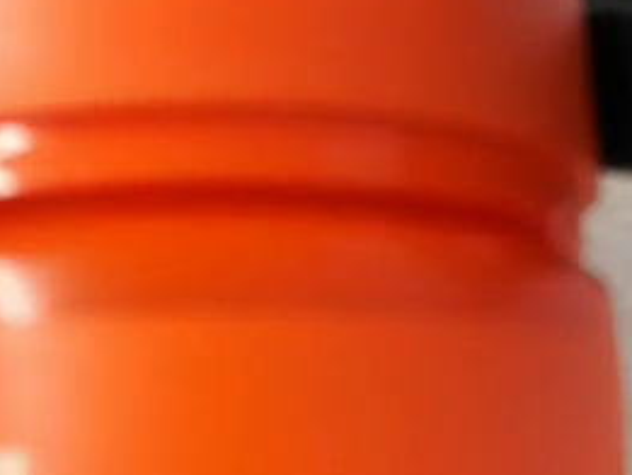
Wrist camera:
[request] How far into the scene is the spot at (139,81), counting from the camera, in centimetres?
[reply] 5.5 centimetres
[request] How far into the scene is the red bottle near (192,425), counting from the camera, in centimetres?
[reply] 5.2 centimetres
[request] How far into the scene is the spot at (374,258), counting from the camera, in centimetres?
[reply] 5.6 centimetres
[request] How far into the scene is the spot at (100,221), counting from the camera, in centimetres?
[reply] 5.5 centimetres
[request] How far into the scene is the spot at (316,287), counting from the camera, in centimetres?
[reply] 5.5 centimetres
[request] How far into the scene is the spot at (18,214), counting from the camera, in centimetres?
[reply] 5.7 centimetres
[request] What's the z-distance of the spot at (85,408) from the camera, in centimetres?
[reply] 5.2 centimetres
[request] Work out how far the red bottle near (192,425) is from the spot at (374,258). In centimetres, please.
[reply] 1.1 centimetres
